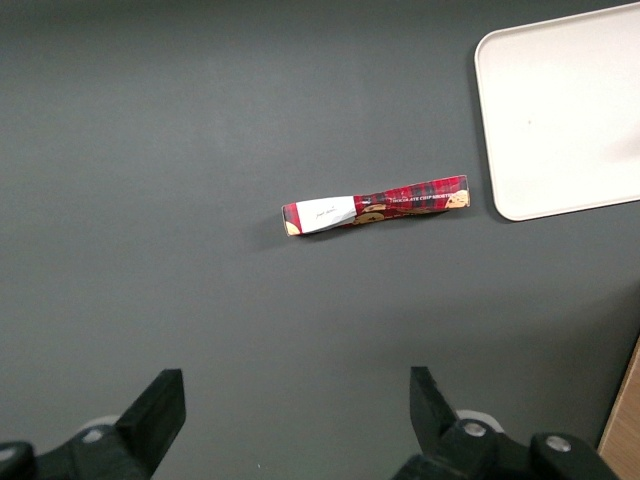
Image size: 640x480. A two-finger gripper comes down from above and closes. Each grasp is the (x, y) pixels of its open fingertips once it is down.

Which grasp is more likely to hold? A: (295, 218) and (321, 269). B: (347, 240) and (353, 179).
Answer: B

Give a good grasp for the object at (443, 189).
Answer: [[362, 178], [392, 229]]

